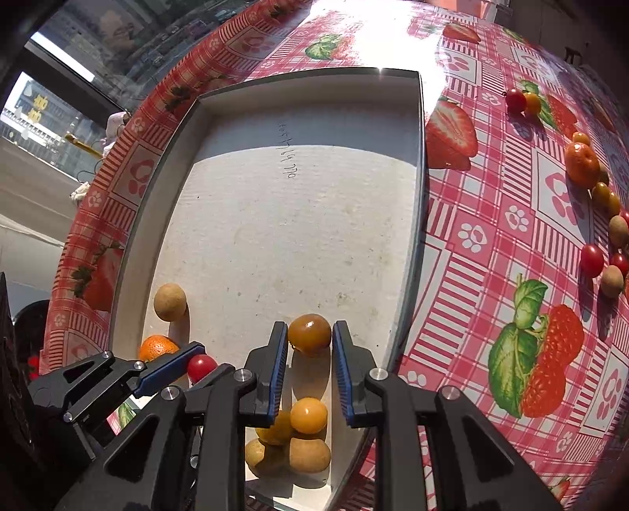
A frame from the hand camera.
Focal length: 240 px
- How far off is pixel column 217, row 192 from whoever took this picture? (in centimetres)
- 17.9 centimetres
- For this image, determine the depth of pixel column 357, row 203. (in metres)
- 0.141 metres
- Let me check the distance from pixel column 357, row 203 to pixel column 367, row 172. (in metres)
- 0.023 metres
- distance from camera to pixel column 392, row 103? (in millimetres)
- 143 millimetres
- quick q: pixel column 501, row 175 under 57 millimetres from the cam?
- No
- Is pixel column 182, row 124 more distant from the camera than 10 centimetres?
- Yes
